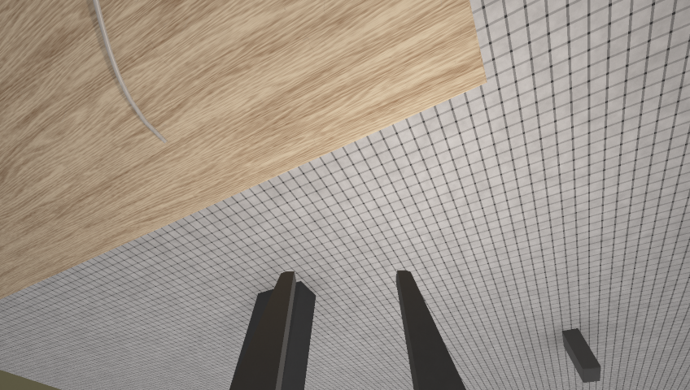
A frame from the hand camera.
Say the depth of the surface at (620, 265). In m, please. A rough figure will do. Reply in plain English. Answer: The distance between the lens and the surface at (620, 265) is 1.57 m.
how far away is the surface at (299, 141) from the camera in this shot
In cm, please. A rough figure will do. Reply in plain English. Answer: Looking through the camera, the surface at (299, 141) is about 35 cm away.
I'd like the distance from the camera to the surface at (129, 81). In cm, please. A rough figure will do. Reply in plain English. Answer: From where the picture was taken, the surface at (129, 81) is about 31 cm away.
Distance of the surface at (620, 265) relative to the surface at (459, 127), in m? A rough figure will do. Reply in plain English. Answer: The Euclidean distance from the surface at (459, 127) to the surface at (620, 265) measures 1.33 m.
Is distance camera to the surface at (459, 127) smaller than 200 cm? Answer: Yep.
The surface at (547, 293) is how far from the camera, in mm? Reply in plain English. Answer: From the viewpoint of this photo, the surface at (547, 293) is 1760 mm away.
